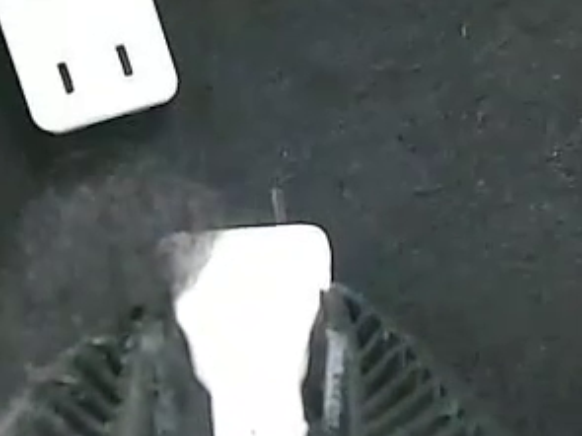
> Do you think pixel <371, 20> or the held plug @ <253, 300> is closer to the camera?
held plug @ <253, 300>
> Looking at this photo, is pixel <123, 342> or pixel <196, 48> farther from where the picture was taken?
pixel <196, 48>
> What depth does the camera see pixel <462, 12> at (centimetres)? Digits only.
20.1
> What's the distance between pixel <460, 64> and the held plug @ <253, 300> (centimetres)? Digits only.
10.4
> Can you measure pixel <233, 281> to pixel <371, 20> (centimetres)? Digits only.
9.6
